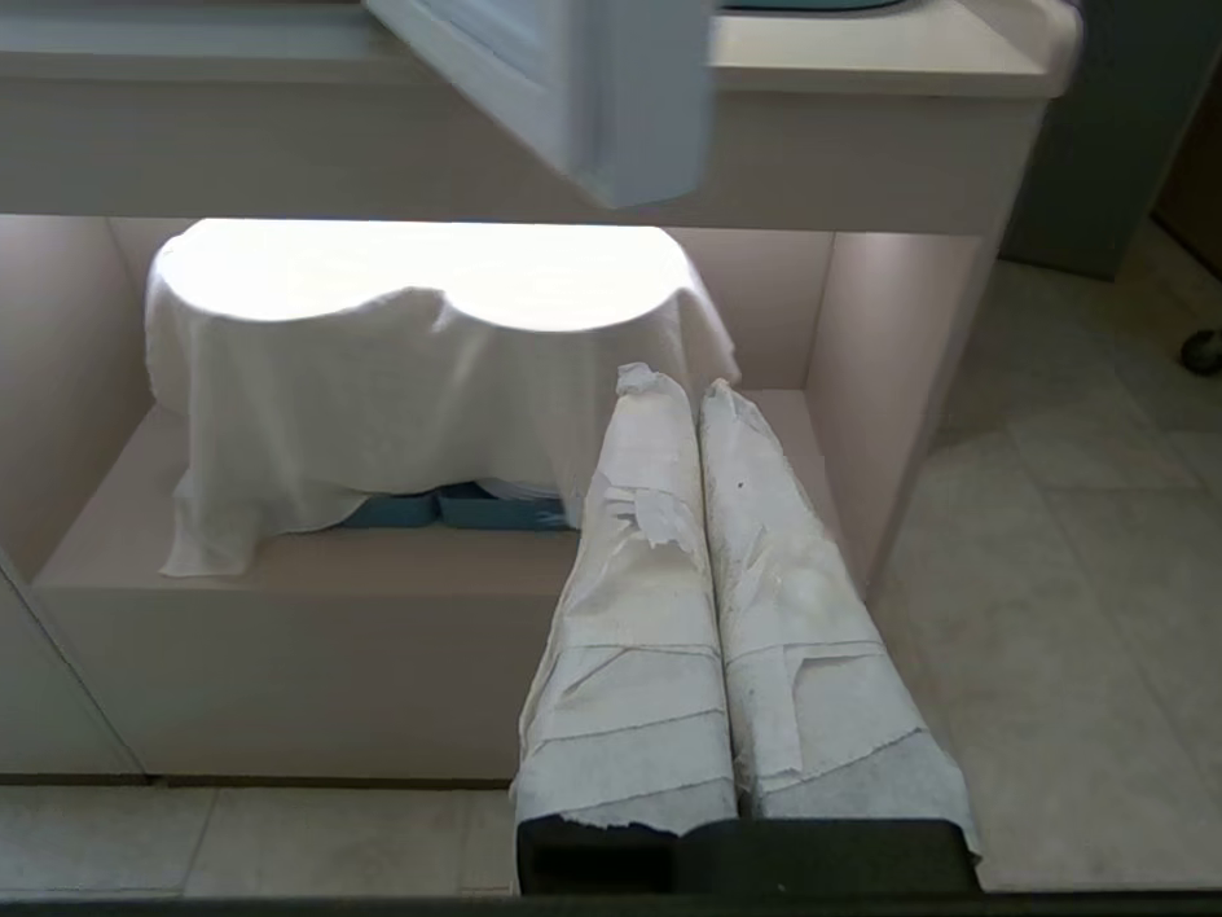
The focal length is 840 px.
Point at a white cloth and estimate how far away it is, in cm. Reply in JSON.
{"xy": [385, 358], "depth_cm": 76.8}
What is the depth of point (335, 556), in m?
0.86
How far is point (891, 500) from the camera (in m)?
0.75
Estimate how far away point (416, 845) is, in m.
1.05
